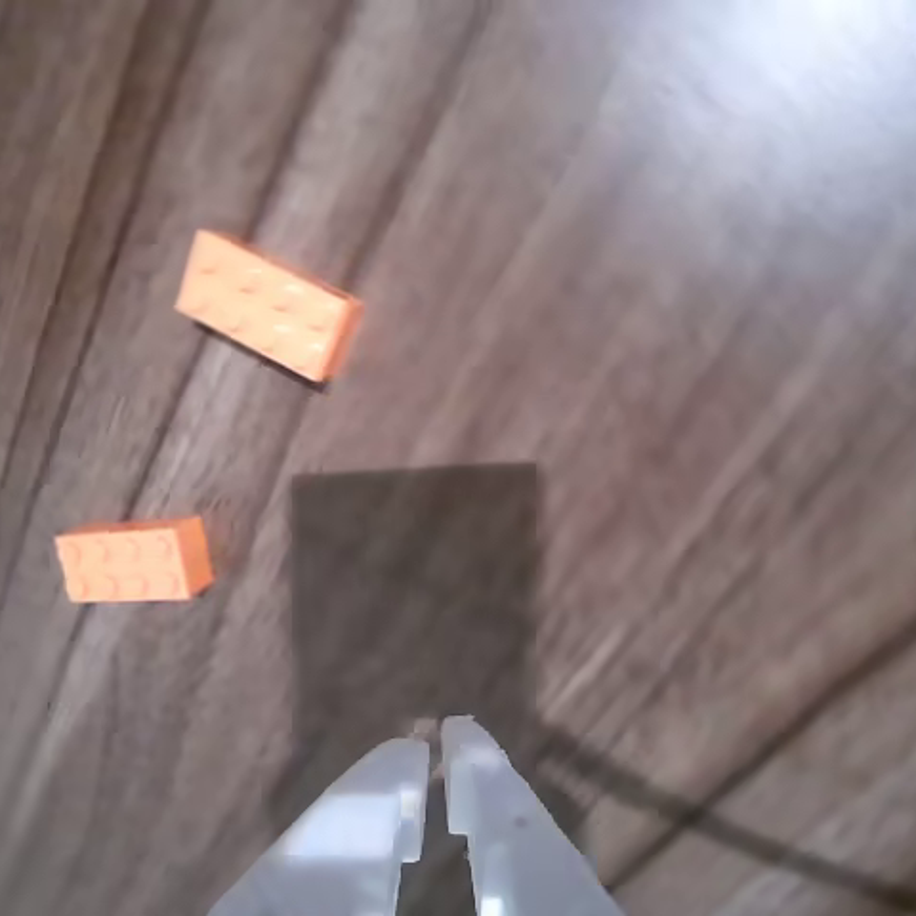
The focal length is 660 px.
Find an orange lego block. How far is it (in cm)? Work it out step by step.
Location: (128, 562)
Edges: (61, 568), (208, 557)
Span in the image = √((208 − 61)² + (568 − 557)²) = 147 px
True span ≈ 3.7 cm
Distance = focal length × true span / span in the image = 660 × 3.7 / 147 = 16.6 cm
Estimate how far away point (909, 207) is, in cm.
10.2
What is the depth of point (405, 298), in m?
0.132
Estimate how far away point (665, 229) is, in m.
0.114
